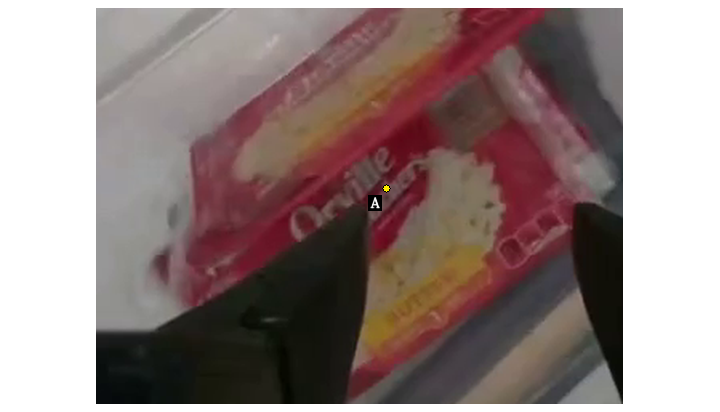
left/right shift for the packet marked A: 0.024m left
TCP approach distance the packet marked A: 0.099m
